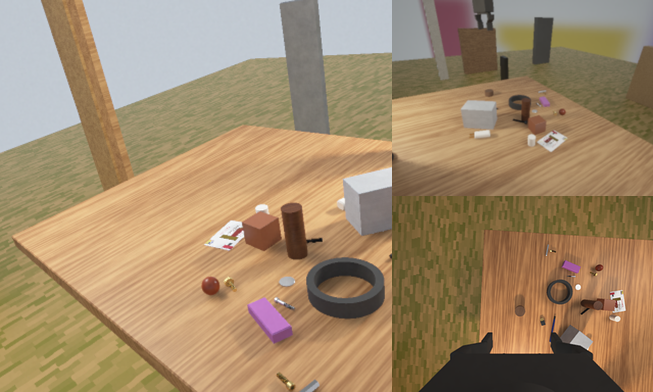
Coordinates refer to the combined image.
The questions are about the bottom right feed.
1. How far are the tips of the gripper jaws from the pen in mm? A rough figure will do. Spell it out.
Three hundred twenty millimetres.
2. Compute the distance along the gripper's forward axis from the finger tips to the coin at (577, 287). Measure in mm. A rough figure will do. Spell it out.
Two hundred ninety-five millimetres.
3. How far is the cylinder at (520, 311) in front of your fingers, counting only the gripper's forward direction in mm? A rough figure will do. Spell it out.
Two hundred sixty-seven millimetres.
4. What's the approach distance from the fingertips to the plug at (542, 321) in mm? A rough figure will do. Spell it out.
Two hundred eighty millimetres.
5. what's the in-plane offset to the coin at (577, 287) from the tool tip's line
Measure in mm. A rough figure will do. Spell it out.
Two hundred twenty-six millimetres to the right, then seventy-nine millimetres up.
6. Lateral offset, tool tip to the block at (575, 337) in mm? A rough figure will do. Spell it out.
One hundred eighty-five millimetres to the right.
